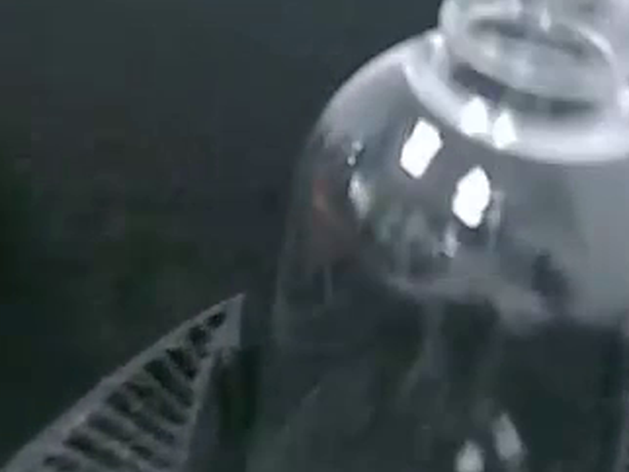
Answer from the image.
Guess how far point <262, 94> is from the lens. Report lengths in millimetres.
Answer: The depth is 253 millimetres.
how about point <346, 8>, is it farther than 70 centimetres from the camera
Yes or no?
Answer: No
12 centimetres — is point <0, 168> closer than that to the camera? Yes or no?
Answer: No
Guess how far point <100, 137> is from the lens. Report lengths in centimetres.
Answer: 22.6 centimetres.
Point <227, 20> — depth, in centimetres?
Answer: I'd estimate 28.7 centimetres.
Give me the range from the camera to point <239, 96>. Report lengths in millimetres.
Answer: 250 millimetres.
